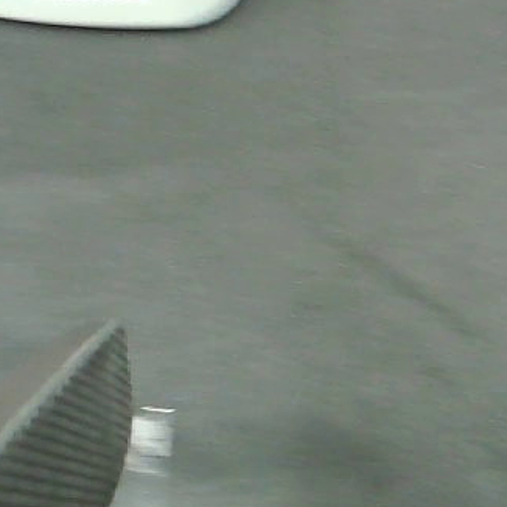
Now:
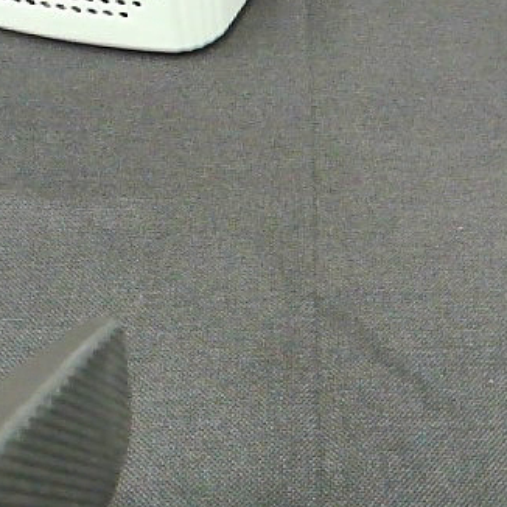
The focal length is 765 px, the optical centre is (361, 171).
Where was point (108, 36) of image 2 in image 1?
[123, 18]
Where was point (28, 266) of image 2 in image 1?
[76, 240]
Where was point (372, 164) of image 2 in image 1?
[386, 114]
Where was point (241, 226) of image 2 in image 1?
[268, 184]
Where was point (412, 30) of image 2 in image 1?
out of view
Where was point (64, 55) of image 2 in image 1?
[84, 41]
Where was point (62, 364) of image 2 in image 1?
on the gripper
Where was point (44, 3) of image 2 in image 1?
out of view
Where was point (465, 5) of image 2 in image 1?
out of view
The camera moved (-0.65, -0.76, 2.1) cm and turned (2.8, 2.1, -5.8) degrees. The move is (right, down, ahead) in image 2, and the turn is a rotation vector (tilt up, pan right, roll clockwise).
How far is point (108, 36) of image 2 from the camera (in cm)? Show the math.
Same point in image 1: (123, 18)
Lens distortion: small
Corrected for the turn = (123, 18) rotated by (-2.8, -2.1, 5.8) degrees = (109, 30)
Shift in y = 30 - 36 = -6 px, too small to triangulate
Estimated depth ≈ 50.9 cm
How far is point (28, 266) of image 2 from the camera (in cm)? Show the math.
Same point in image 1: (76, 240)
Lens distortion: small
Corrected for the turn = (76, 240) rotated by (-2.8, -2.1, 5.8) degrees = (35, 248)
Shift in y = 248 - 266 = -18 px
Pixels from centre = 248 - 171 = 77 px
Depth = (focal length · move down - pixels from centre · move ahead) / shift = (765 · (-0.76) - 77 · 2.1) / (-18) = (-581.4 - 161.7) / (-18) = -743.1 / (-18) = 41.3 cm
